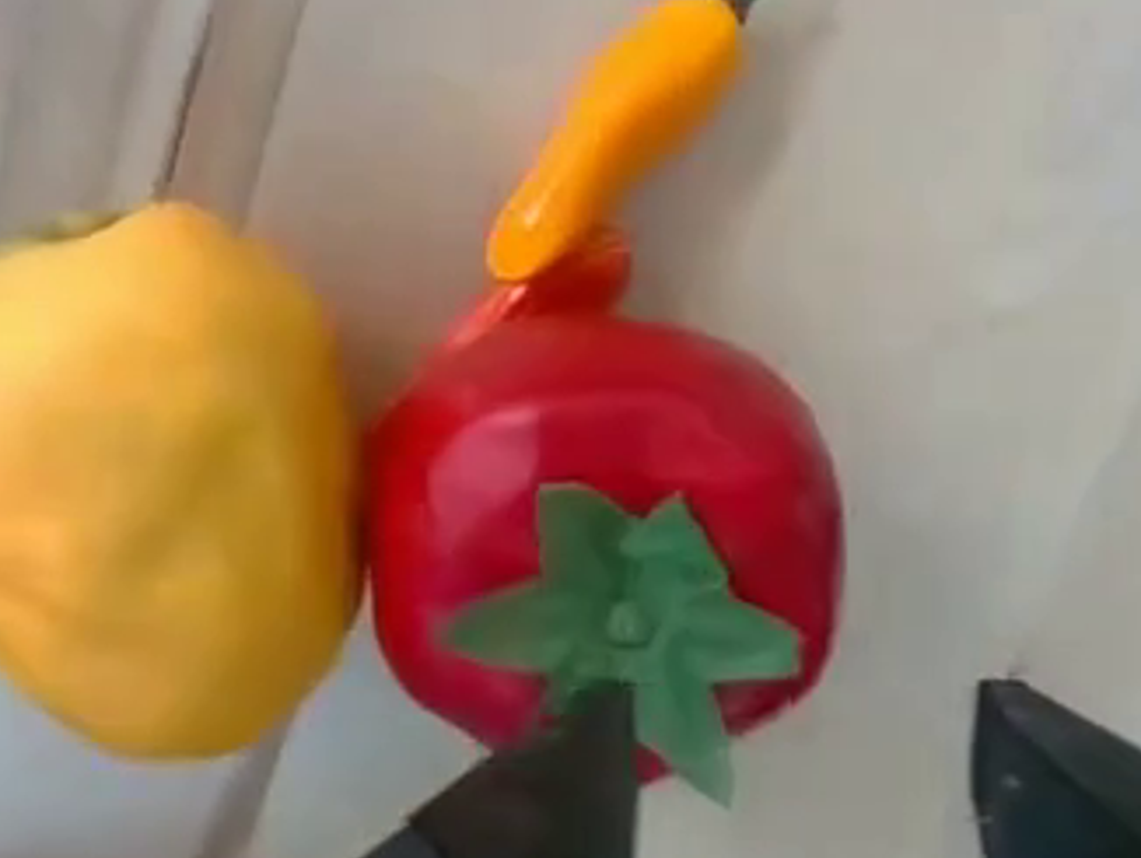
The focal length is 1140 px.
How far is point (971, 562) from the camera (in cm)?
22.9
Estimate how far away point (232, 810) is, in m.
0.201
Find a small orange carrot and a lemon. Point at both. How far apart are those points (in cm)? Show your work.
Small orange carrot: pixel (621, 106), depth: about 17.0 cm
Lemon: pixel (131, 481), depth: about 12.9 cm
Offset in the image plane: about 7.9 cm
Depth offset = 17.0 - 12.9 = 4.1 cm
Total distance = sqrt(offset in the image plane^2 + depth offset^2) = sqrt(7.9^2 + 4.1^2) = 8.9 cm
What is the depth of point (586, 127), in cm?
17.0
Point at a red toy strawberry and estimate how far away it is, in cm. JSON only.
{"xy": [603, 569], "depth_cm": 13.8}
